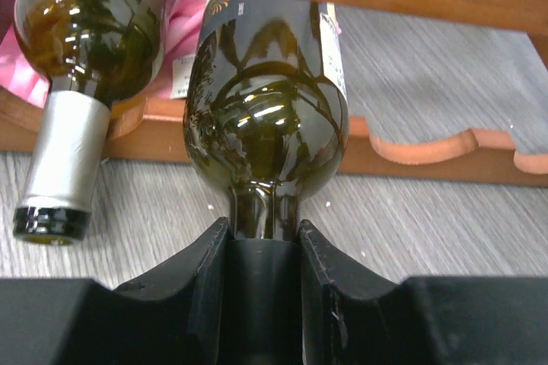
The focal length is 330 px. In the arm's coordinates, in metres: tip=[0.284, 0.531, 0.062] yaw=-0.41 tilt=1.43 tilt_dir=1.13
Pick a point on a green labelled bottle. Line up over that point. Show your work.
Green labelled bottle: pixel (266, 119)
Where the gripper would land: (261, 226)
Error right in the picture ~ -0.007 m
Error up in the picture ~ 0.021 m
Picture right, in the arm's axes = (cos(yaw), sin(yaw)) = (cos(-0.41), sin(-0.41)) = (0.917, -0.399)
Picture up, in the arm's axes = (-sin(yaw), cos(yaw)) = (0.399, 0.917)
Move = error right * picture right + error up * picture up = -0.007 * (0.917, -0.399) + 0.021 * (0.399, 0.917) = (0.002, 0.022) m
Target = tip + move = (0.284, 0.531) + (0.002, 0.022) = (0.286, 0.553) m
Distance to move = sqrt(0.002**2 + 0.022**2) = 0.022 m
Lined up already (within 0.02 m)? 0.022 >= 0.02, so no
